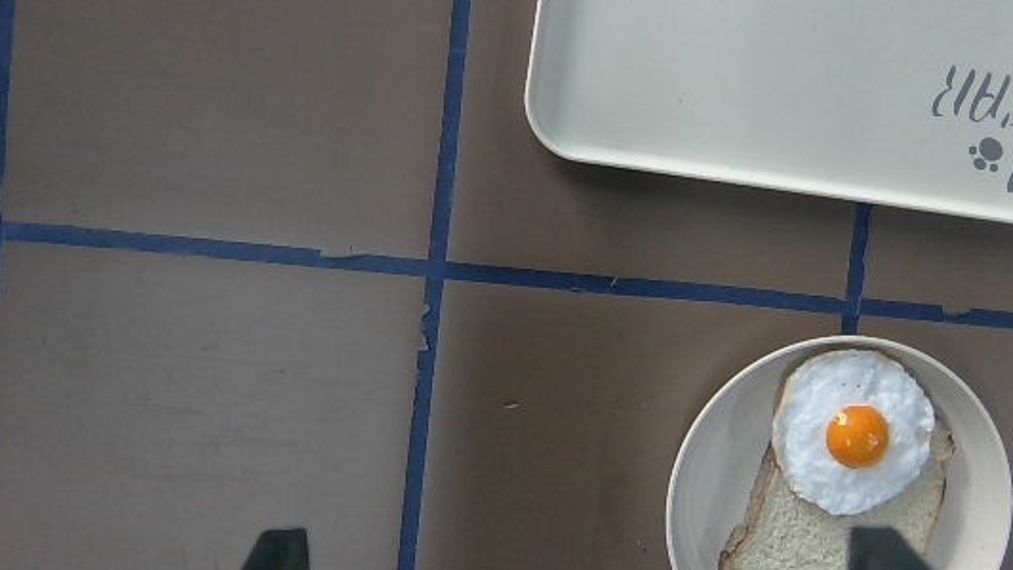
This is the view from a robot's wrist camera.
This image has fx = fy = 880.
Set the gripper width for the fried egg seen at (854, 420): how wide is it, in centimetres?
8.9 cm
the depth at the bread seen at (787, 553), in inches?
19.6 in
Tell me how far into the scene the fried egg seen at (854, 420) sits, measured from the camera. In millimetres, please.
479 mm
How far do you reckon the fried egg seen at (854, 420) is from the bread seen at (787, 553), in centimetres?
8.6 cm
